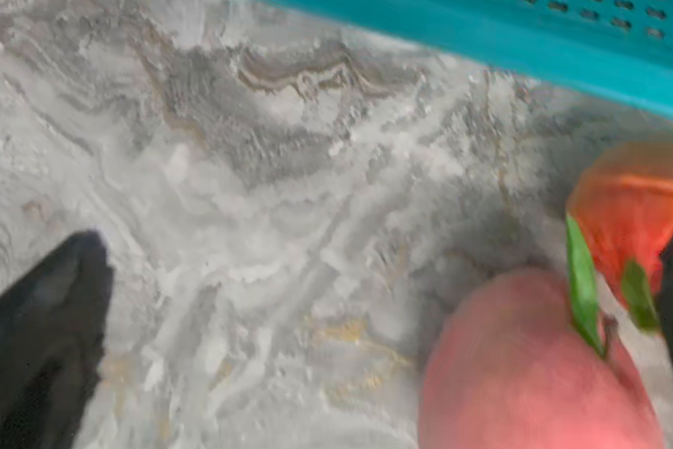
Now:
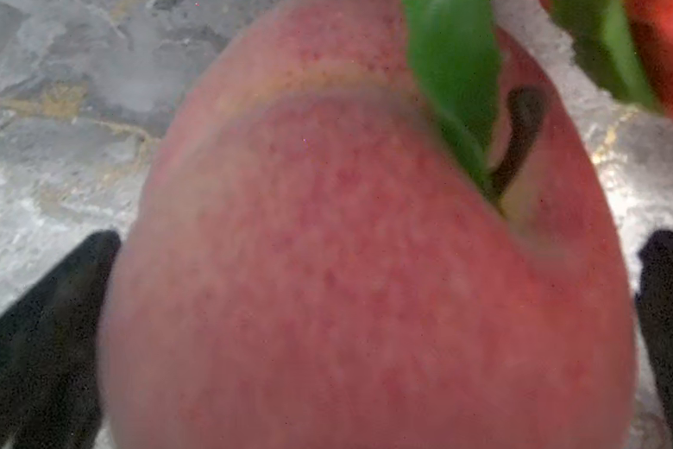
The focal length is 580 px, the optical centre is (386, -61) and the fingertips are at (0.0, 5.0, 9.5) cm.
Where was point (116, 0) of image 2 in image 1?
[388, 270]
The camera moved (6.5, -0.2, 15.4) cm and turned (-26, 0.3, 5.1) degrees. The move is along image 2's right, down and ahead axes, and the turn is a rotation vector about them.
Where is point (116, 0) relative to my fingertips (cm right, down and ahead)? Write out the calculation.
In image 1: (388, 270)
Lens distortion: small
With the camera's turn undone = (388, 270) rotated by (26, -0.3, -5.1) degrees = (400, -24)
Parallax in x = 400 - 116 = 284 px
Pixels from centre = 400 - 386 = 14 px
Depth = (focal length · move right - pixels from centre · move ahead) / parallax = (580 · 6.5 - 14 · 15.4) / 284 = (3770 - 215.6) / 284 = 3554.4 / 284 = 12.5 cm
Right of the camera = (x - centre x) · depth / focal length = (116 - 386) · 12.5 / 580 = -5.8 cm
Down from the camera = (y - centre y) · depth / focal length = (0 - (-61)) · 12.5 / 580 = 1.3 cm
From the fingertips = (right, down, depth) - fingertips = (-5.8, 1.3, 12.5) - (0.0, 5.0, 9.5) = (-5.8, -3.7, 3.0) cm
Is that point where the fingertips would close? no
